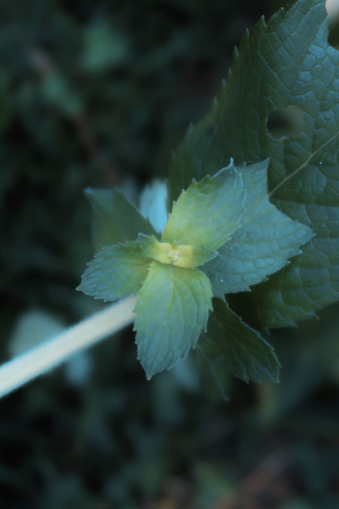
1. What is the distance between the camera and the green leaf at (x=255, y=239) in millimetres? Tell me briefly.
Close to 160 mm.
